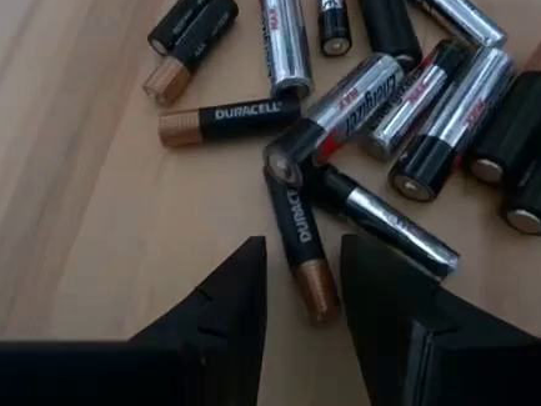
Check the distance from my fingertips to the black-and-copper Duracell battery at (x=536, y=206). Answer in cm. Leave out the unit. 6.1
